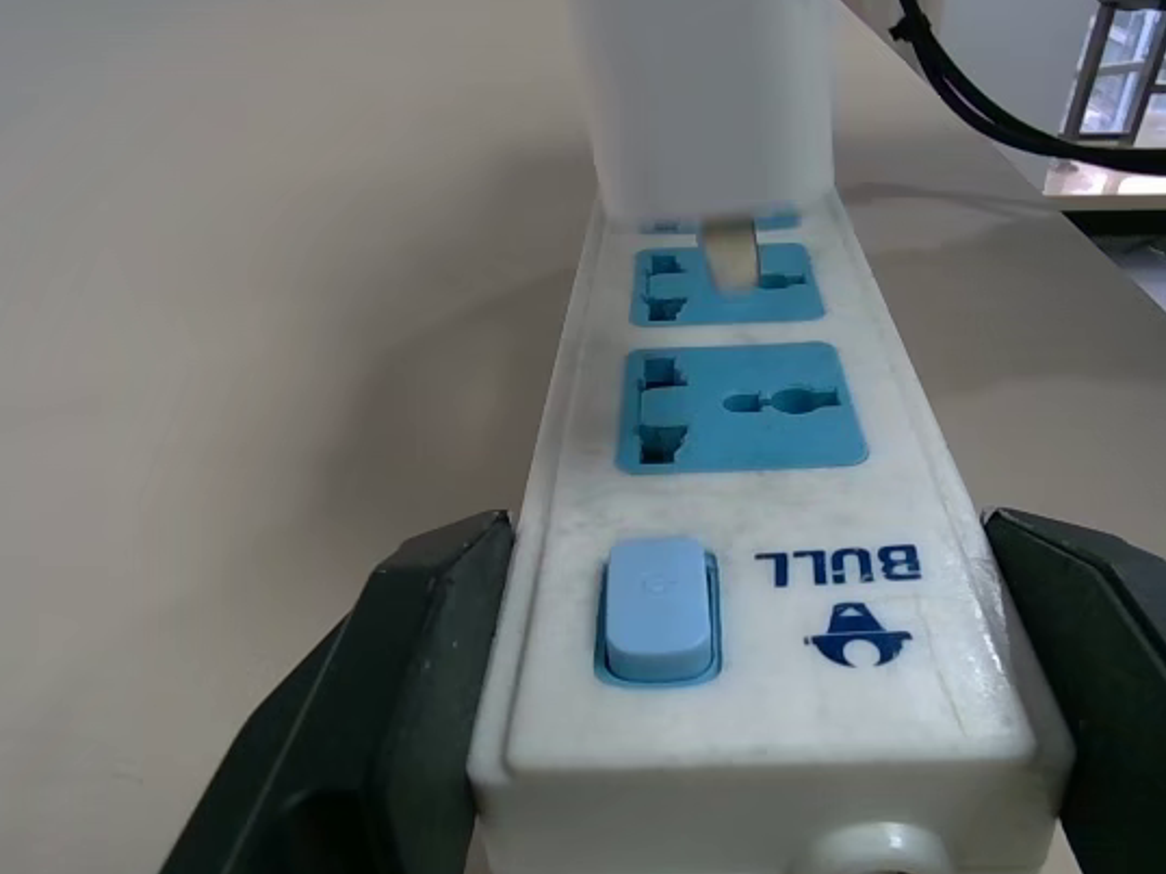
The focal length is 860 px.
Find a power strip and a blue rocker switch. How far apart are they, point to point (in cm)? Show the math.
Power strip: at (867, 727), depth ~ 7.9 cm
Blue rocker switch: at (659, 634), depth ~ 8.5 cm
Offset across the image ~ 2.1 cm
Depth offset = 8.5 - 7.9 = 0.6 cm
Total distance = sqrt(offset across the image**2 + depth offset**2) = sqrt(2.1**2 + 0.6**2) = 2.2 cm
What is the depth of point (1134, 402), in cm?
19.4
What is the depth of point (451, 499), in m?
0.166
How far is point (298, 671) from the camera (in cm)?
7.0
